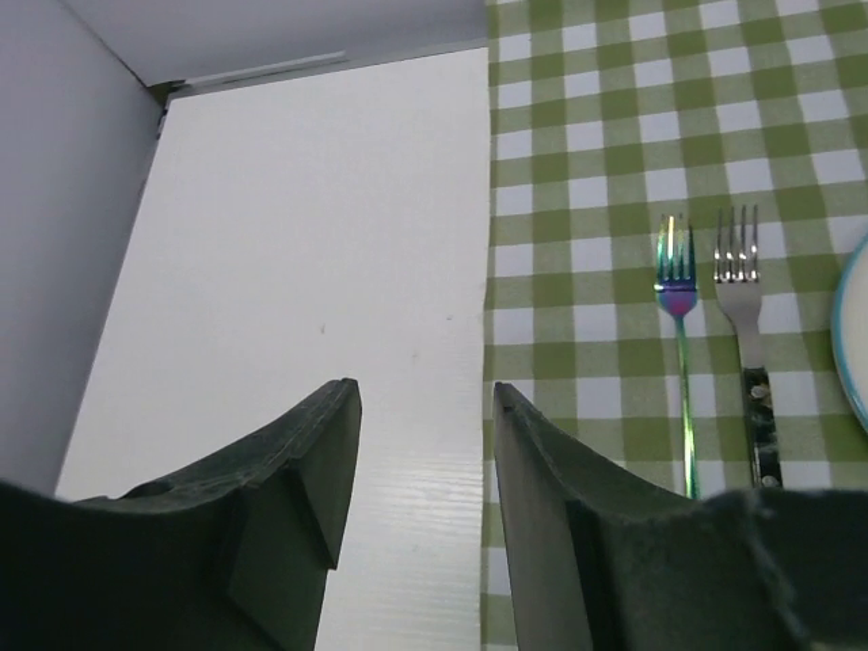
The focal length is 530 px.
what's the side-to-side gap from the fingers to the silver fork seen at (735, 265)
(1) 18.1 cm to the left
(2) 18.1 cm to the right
(2) 18.1 cm to the right
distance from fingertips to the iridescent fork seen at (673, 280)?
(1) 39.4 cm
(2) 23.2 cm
(2) 23.2 cm
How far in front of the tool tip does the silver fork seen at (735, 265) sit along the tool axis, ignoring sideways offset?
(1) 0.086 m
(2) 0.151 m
(2) 0.151 m
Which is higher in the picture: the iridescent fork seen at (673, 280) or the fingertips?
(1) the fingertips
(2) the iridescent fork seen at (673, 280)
(2) the iridescent fork seen at (673, 280)
